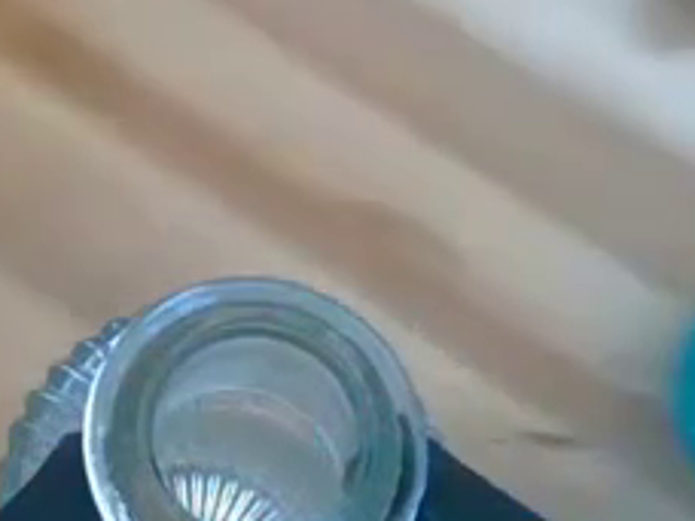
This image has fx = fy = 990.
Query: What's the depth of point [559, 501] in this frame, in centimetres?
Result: 23.1 cm.
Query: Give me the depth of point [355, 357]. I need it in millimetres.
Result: Point [355, 357] sits about 89 mm away.
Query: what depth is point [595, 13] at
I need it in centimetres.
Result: Depth: 27.9 cm.
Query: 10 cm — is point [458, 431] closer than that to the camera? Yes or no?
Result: no
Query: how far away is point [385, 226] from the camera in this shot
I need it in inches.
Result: Somewhere near 9.6 in.
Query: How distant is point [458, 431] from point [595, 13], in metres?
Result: The distance is about 0.119 m.
